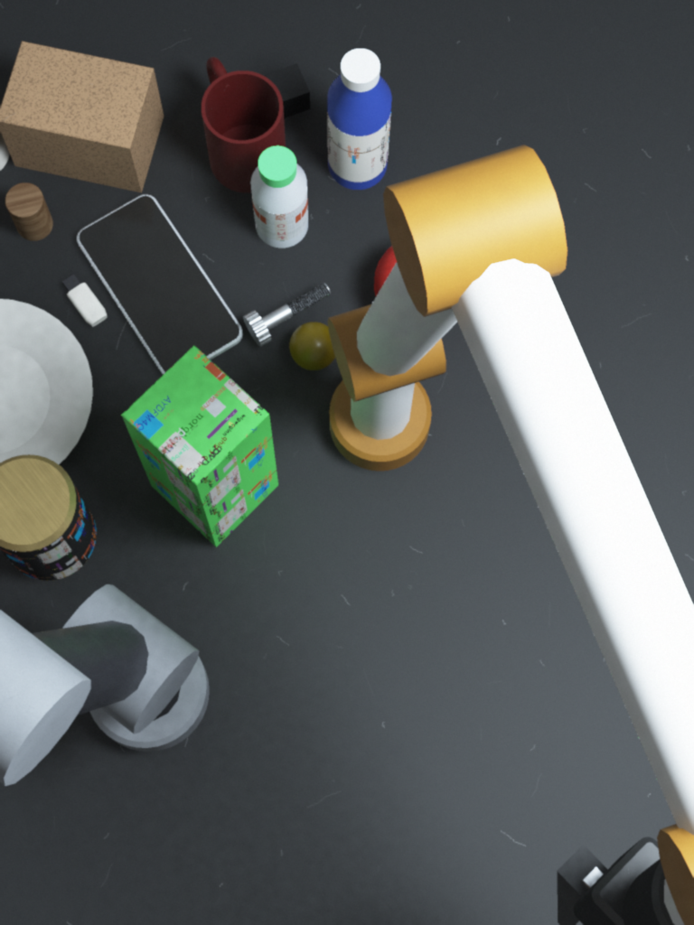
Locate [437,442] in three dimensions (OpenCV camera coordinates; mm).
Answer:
(74, -17, 1277)

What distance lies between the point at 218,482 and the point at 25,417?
0.242 metres

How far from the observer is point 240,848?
1.185 m

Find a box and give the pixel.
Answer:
[204, 445]

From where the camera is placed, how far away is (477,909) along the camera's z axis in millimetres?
1174

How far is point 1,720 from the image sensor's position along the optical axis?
79.9 centimetres

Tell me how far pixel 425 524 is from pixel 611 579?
55.5 centimetres

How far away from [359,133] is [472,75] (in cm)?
18.1

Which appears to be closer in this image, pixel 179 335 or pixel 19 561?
pixel 19 561

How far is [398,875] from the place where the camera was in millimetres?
1180

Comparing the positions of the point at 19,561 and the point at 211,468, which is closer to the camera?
the point at 211,468

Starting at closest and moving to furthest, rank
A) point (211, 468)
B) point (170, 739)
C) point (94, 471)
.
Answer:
point (211, 468) < point (170, 739) < point (94, 471)

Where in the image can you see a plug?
[84,301]

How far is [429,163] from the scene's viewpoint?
4.424 feet

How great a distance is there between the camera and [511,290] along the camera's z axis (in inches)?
27.64

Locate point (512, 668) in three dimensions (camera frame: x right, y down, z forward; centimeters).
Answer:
(13.0, 16.1, 122.5)

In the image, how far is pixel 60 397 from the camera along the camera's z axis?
4.189ft

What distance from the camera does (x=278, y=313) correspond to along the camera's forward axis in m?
1.287

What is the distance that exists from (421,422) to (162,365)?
0.724ft
